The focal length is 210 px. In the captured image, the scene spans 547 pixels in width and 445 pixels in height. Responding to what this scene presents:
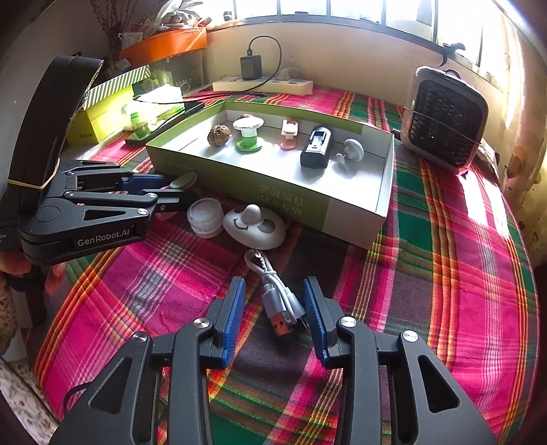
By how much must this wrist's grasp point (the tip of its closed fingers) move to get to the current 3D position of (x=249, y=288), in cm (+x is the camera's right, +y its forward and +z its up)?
(-1.6, 0.1, -0.1)

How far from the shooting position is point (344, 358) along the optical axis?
0.208ft

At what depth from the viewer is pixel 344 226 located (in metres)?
0.137

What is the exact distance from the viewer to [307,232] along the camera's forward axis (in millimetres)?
156

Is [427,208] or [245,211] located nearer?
[245,211]

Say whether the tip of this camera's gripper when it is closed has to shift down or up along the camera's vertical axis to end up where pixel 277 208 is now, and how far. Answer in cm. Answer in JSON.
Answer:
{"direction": "up", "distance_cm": 5.2}

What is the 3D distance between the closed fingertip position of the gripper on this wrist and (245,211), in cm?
5.2

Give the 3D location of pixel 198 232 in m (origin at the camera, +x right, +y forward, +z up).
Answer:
(-0.055, 0.150, -0.003)

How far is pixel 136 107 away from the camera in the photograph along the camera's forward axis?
1.005 ft

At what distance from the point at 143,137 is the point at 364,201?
0.385 metres

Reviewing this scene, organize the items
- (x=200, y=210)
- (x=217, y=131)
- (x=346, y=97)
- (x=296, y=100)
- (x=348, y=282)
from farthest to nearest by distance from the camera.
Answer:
(x=346, y=97)
(x=296, y=100)
(x=217, y=131)
(x=200, y=210)
(x=348, y=282)

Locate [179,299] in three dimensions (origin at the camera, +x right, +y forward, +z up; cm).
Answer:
(-6.1, 12.4, -4.6)

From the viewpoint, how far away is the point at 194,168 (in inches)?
6.90

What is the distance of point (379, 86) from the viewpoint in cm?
39.8

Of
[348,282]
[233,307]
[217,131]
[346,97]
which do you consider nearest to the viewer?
[233,307]

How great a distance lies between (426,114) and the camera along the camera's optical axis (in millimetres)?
183

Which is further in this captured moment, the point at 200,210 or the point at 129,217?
the point at 200,210

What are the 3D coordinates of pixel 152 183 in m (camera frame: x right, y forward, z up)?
(-0.106, 0.162, 0.040)

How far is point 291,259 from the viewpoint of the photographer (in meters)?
0.142

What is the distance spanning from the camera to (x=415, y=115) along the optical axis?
0.642 ft

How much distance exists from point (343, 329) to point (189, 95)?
0.626 metres

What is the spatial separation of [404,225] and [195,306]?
0.175 m

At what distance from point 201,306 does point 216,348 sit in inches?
2.37

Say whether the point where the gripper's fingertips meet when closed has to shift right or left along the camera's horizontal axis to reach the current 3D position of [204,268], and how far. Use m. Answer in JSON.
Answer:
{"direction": "left", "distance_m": 0.048}

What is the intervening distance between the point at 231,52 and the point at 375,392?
0.741 meters

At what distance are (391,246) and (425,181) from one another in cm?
12.6
